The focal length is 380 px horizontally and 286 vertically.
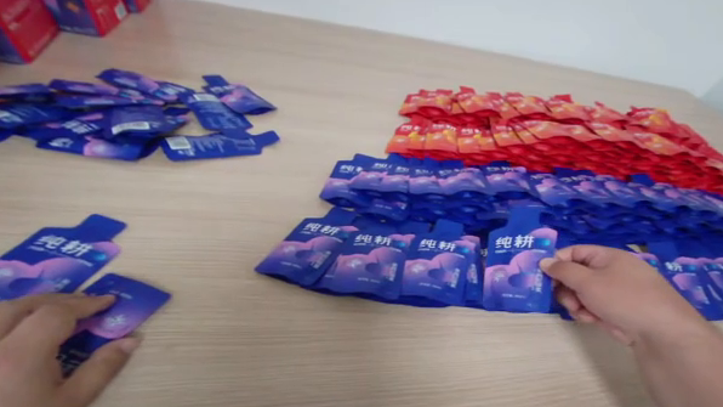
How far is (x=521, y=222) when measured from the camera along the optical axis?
0.367 metres

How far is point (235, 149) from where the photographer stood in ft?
1.723

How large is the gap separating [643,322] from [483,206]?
0.239m

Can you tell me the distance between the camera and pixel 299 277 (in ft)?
1.162

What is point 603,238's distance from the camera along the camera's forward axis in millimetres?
449

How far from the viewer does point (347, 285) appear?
1.109 feet

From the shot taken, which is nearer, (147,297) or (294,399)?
(294,399)

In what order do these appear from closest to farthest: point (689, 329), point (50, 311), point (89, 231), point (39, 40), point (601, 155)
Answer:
point (689, 329)
point (50, 311)
point (89, 231)
point (601, 155)
point (39, 40)

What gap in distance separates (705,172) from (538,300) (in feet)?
1.616

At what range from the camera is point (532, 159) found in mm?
544

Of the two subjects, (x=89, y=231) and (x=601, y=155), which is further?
(x=601, y=155)

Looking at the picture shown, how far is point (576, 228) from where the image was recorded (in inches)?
17.70

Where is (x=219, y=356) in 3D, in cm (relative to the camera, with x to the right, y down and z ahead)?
(-11.4, 16.5, 29.8)

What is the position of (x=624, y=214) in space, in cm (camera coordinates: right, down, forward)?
(33.6, 1.8, 44.8)

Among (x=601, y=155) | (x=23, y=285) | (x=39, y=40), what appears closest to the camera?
(x=23, y=285)

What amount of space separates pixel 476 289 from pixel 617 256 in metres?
0.132

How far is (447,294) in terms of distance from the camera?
0.333 m

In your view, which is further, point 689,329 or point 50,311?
point 50,311

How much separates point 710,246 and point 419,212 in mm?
408

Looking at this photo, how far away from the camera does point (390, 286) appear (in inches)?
13.37

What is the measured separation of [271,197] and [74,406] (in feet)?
0.960

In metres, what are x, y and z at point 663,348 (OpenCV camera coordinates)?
(0.215, 0.136, 0.227)

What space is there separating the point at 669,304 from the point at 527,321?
0.151 metres
